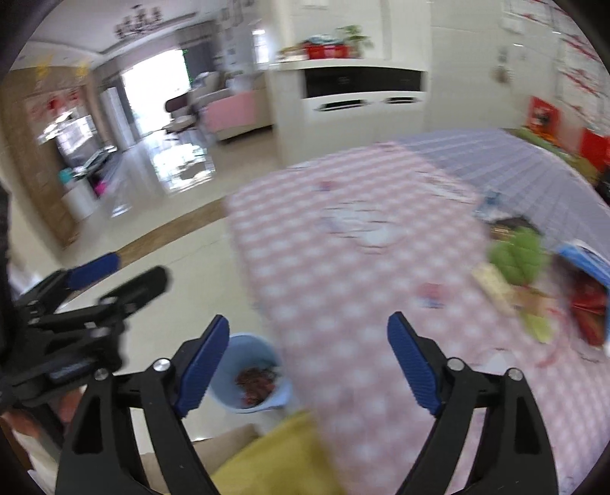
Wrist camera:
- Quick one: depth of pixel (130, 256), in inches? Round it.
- 53 inches
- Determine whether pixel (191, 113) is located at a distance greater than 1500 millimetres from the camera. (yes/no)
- Yes
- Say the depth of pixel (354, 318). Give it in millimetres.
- 176 millimetres
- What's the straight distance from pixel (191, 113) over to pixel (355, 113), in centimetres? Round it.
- 286 centimetres
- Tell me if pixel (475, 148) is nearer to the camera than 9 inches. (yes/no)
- No
